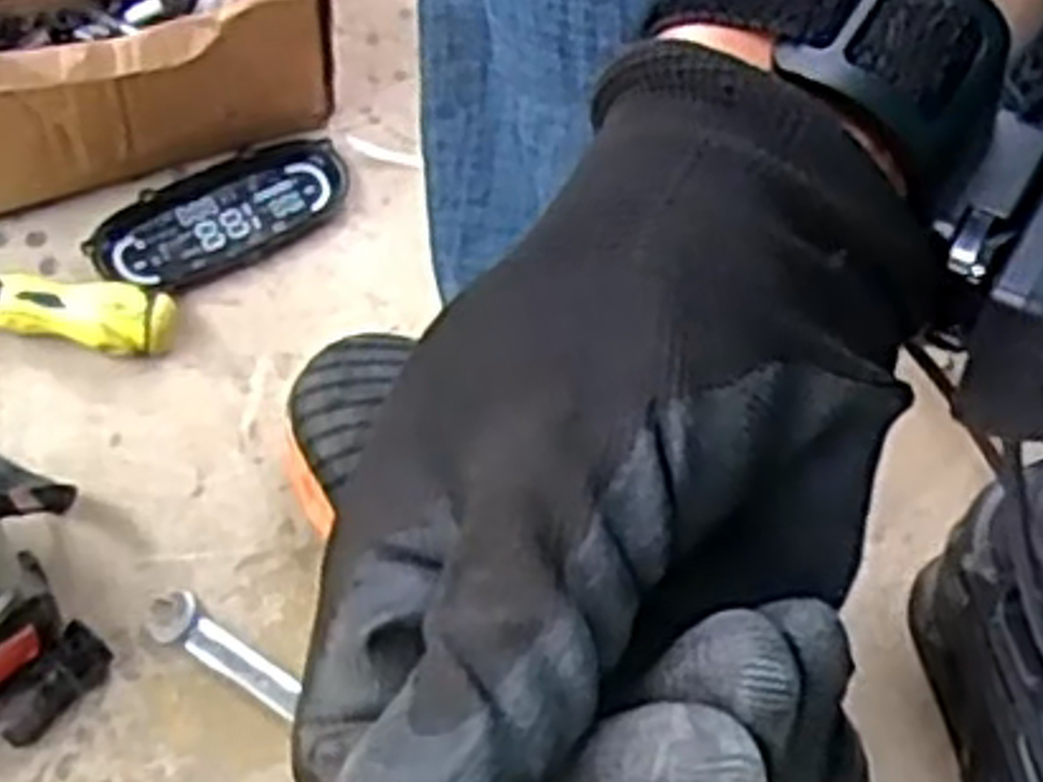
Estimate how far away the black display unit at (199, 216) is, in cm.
69.1
